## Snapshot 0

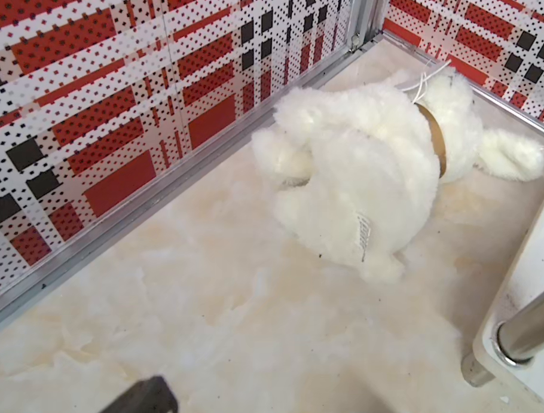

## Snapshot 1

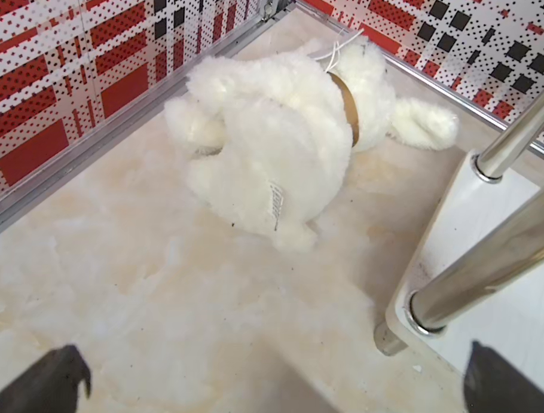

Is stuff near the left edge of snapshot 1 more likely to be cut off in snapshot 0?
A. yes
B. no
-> B
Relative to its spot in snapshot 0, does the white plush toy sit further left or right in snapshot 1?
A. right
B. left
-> B
